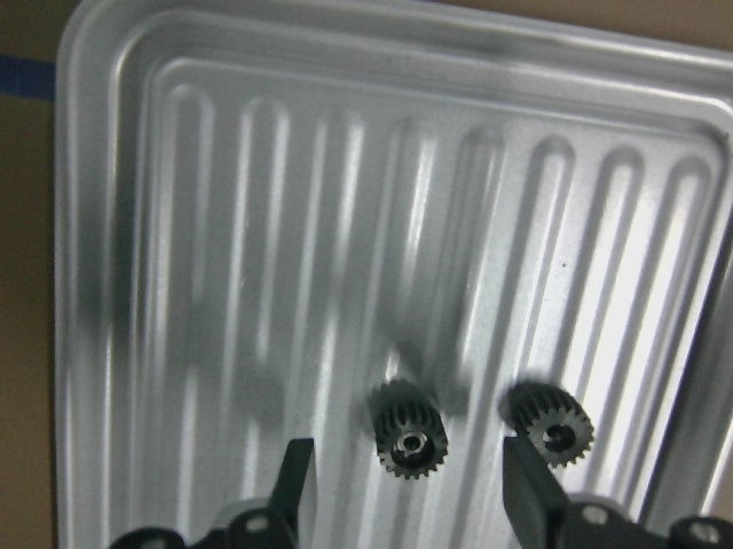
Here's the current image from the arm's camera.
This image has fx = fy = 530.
### Compare the small dark toothed metal gear @ <409, 444> with the point at <231, 46>: which one is closer to the camera? Answer in a sentence.
Between the small dark toothed metal gear @ <409, 444> and the point at <231, 46>, the one more in the foreground is the point at <231, 46>.

### the depth at the ribbed silvery metal tray @ <116, 287>? Measure in cm. Answer in a sentence.
The z-distance from the camera to the ribbed silvery metal tray @ <116, 287> is 15.4 cm.

### Let me know whether the point at <207, 213> is farther from the camera than 8 cm. Write 1 for yes and 0 for no.
1

### What's the range from the camera to the point at <488, 280>? Measure in cm. Answer in a sentence.
From the lens, the point at <488, 280> is about 15.9 cm away.

